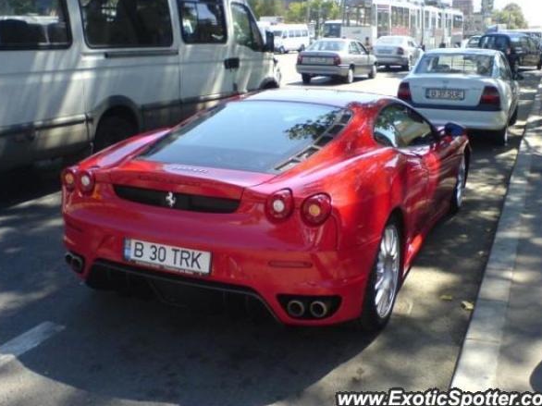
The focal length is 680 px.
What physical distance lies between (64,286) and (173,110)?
454 centimetres

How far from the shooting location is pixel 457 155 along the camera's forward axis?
6081mm

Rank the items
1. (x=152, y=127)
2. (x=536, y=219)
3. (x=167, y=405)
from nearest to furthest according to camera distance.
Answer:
(x=167, y=405) < (x=536, y=219) < (x=152, y=127)

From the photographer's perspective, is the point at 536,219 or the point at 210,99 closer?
the point at 536,219

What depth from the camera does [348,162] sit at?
153 inches

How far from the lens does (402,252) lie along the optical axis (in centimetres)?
434

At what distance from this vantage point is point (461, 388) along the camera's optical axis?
3.36 m

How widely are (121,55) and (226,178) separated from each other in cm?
481

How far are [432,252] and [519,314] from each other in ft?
4.58

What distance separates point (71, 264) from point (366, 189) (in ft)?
5.83

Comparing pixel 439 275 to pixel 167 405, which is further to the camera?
pixel 439 275

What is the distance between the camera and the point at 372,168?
3.96m

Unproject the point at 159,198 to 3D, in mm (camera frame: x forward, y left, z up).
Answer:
(3653, 600, 25)

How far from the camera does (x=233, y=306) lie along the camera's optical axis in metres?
3.60

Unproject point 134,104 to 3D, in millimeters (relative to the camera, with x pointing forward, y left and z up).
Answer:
(8093, 1629, 1182)

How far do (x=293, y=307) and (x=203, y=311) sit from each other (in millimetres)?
527

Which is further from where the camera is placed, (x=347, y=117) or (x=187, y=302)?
(x=347, y=117)

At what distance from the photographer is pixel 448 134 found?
574 cm

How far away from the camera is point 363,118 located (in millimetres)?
4463

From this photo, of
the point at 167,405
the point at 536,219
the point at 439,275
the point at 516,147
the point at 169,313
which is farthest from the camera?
the point at 516,147

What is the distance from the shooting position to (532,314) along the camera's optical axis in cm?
422

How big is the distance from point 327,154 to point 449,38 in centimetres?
4667

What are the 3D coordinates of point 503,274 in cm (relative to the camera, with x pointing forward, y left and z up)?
(486, -167, -51)
